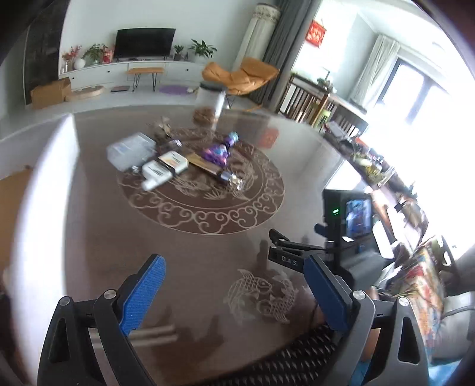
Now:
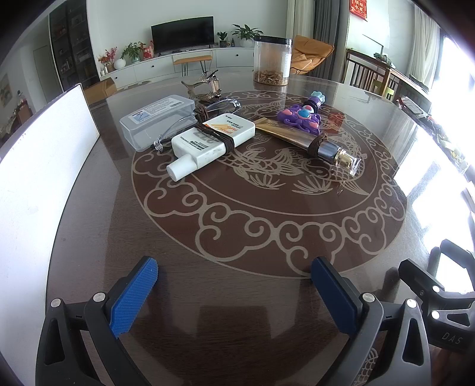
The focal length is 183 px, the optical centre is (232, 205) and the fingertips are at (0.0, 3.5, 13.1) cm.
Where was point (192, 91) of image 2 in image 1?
[152, 130]
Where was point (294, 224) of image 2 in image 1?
[203, 212]
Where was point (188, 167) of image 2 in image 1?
[153, 184]
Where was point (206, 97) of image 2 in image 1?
[160, 136]
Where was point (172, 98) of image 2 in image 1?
[140, 136]
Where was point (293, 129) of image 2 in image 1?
[209, 163]
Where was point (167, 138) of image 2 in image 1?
[139, 165]
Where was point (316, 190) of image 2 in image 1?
[216, 197]
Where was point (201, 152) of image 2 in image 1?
[159, 176]
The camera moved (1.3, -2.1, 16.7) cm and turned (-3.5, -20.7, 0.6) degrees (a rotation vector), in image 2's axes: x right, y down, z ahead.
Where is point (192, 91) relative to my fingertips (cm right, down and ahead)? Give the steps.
In image 1: (152, 130)
Lens distortion: too large to triangulate
Depth by eye ≈ 23.3 cm
Right of the camera ≈ -6.0 cm
Down from the camera ≈ -17.2 cm
Offset = (right, down, depth) − fingertips = (-6.0, -17.2, 23.3) − (0.0, 3.5, 13.1) = (-6.0, -20.7, 10.2) cm
Would closing now pinch that exact spot? no
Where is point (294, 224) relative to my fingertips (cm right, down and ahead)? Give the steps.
In image 1: (203, 212)
Lens distortion: too large to triangulate
Depth by eye ≈ 13.6 cm
Right of the camera ≈ 4.8 cm
Down from the camera ≈ 1.5 cm
Offset = (right, down, depth) − fingertips = (4.8, 1.5, 13.6) − (0.0, 3.5, 13.1) = (4.8, -2.0, 0.5) cm
Would closing now pinch that exact spot? no
